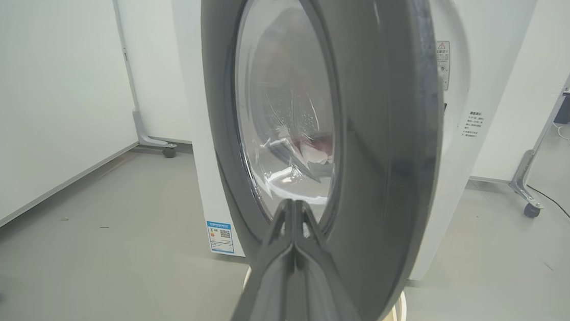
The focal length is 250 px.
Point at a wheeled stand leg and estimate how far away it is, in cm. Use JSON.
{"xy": [531, 210], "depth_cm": 89.3}
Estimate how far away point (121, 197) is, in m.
0.88
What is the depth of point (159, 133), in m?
1.15
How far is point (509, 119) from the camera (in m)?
0.89
